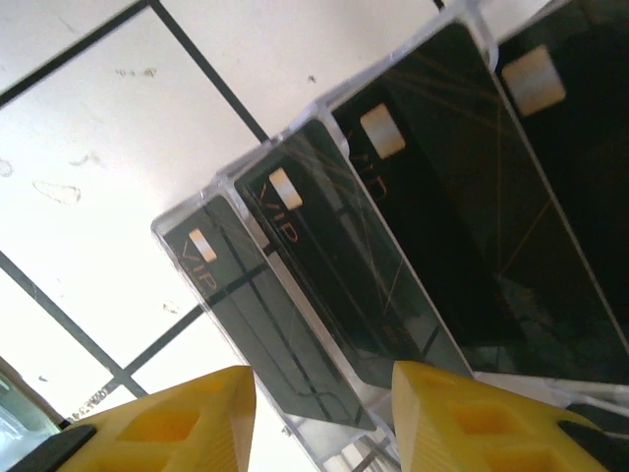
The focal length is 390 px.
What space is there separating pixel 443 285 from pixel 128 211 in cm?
11.4

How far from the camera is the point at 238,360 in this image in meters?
0.16

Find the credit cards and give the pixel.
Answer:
(325, 285)

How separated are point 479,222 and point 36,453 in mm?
91

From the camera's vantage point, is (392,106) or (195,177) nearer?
(392,106)

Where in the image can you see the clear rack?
(212, 192)

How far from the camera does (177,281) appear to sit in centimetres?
14.9

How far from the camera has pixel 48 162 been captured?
0.448 feet

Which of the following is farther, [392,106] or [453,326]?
[453,326]

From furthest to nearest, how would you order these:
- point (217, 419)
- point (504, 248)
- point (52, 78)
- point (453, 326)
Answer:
point (52, 78) → point (453, 326) → point (504, 248) → point (217, 419)

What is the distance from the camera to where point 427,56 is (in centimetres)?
7.4

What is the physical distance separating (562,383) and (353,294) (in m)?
0.06

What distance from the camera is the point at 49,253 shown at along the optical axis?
5.43 inches

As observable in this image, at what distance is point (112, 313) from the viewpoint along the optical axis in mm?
144

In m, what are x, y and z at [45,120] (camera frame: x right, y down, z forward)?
(-0.095, -0.042, 0.136)

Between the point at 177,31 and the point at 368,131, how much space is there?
0.322 ft

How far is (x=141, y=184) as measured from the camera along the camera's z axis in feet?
0.47

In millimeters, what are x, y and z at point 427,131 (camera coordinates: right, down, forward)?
(24, -23, 83)

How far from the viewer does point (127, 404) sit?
7.1 centimetres
